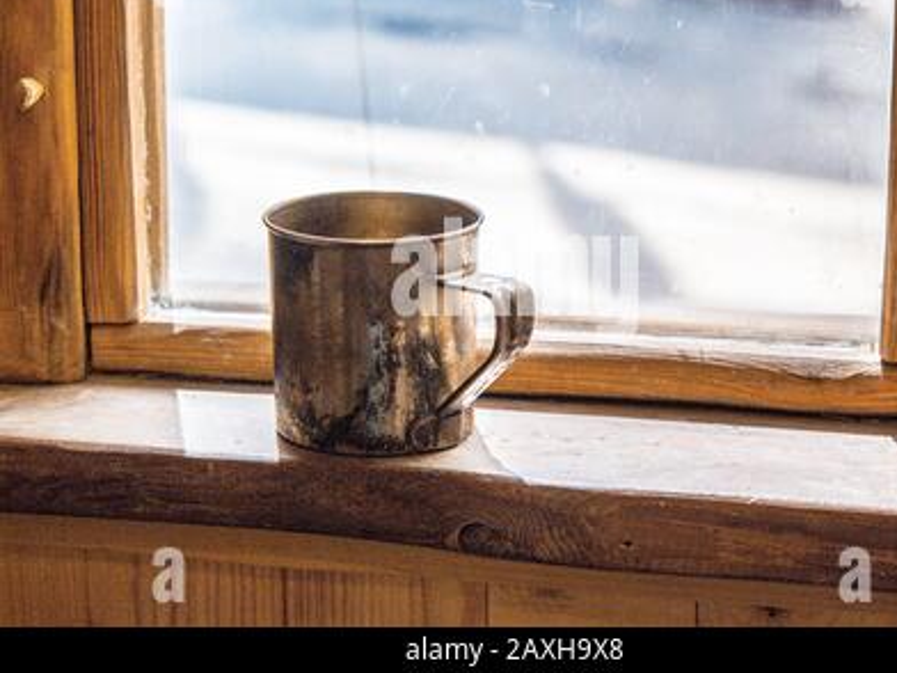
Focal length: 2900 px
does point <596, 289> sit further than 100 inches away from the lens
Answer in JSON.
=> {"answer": false}
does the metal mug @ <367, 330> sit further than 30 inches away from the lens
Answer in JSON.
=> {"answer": true}
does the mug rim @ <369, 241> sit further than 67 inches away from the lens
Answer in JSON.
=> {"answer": false}
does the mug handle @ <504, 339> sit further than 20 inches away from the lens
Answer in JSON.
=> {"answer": true}
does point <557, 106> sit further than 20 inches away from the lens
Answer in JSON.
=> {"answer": true}
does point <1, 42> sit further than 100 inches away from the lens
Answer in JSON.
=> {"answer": false}
